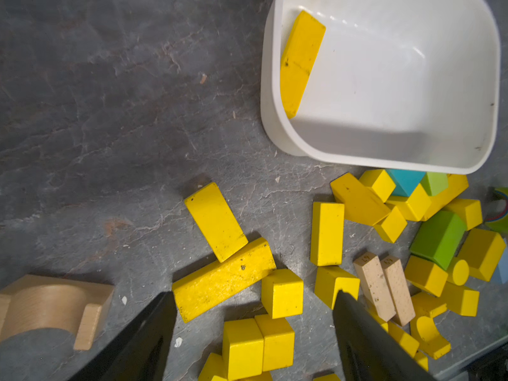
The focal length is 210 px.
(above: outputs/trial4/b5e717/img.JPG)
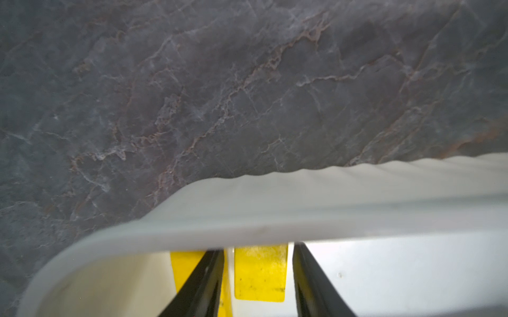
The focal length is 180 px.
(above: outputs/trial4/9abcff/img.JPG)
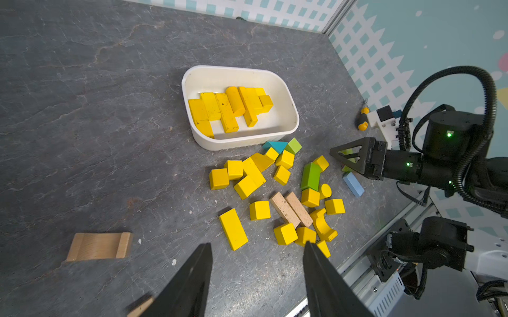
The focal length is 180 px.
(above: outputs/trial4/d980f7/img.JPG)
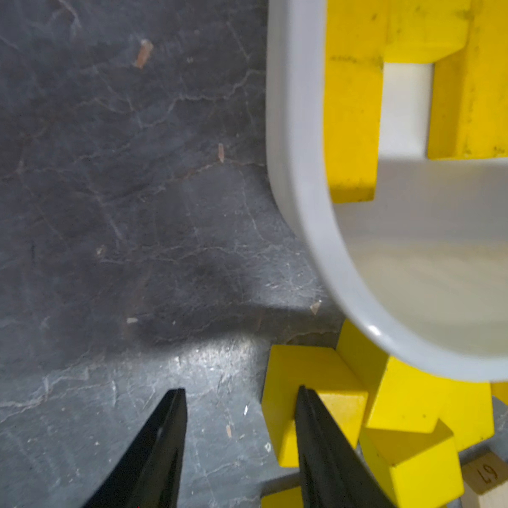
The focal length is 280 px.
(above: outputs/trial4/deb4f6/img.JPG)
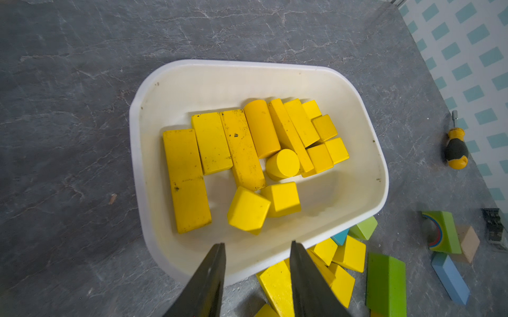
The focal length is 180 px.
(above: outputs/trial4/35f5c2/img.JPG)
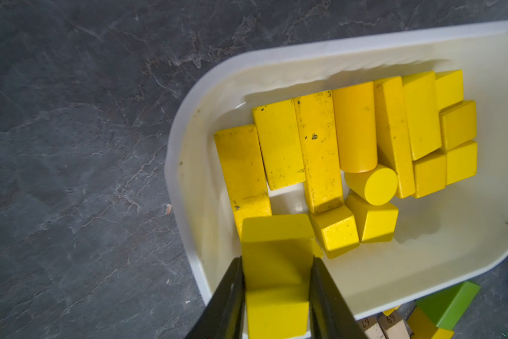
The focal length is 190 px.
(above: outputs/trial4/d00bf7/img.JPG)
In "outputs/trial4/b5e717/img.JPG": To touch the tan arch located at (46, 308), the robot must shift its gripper 0.14m left, 0.05m down and 0.03m forward.
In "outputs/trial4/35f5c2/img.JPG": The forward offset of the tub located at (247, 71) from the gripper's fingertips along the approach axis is 0.13m.
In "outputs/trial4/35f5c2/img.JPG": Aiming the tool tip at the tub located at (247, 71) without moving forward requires 0.01m left and 0.08m up.
